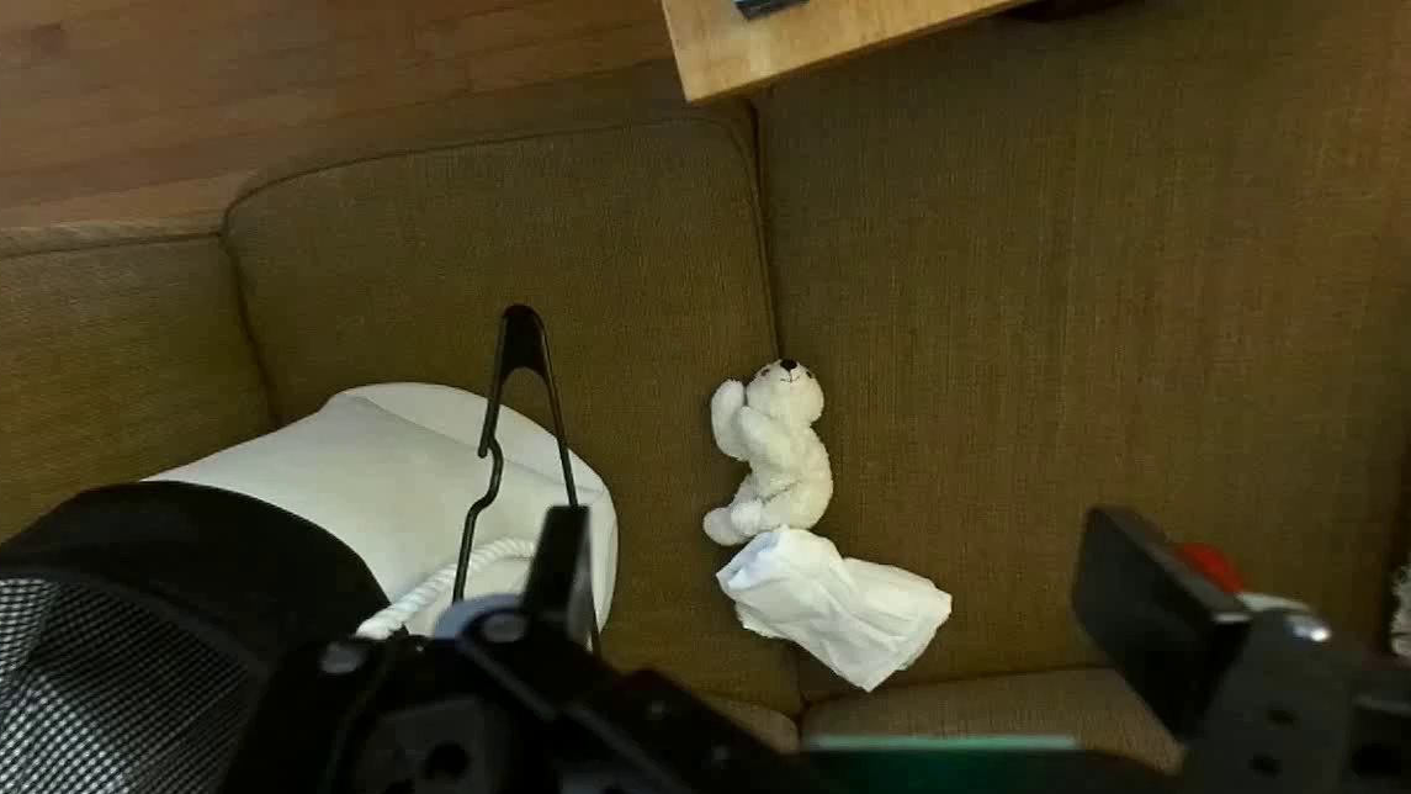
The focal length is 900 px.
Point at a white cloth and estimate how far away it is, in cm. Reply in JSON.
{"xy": [863, 612], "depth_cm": 83.4}
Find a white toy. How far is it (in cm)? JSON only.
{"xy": [764, 411], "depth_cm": 80.9}
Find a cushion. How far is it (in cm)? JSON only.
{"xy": [1103, 205], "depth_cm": 73.7}
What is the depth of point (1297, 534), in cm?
78.3
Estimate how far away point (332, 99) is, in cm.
139.7
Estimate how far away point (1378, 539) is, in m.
0.77
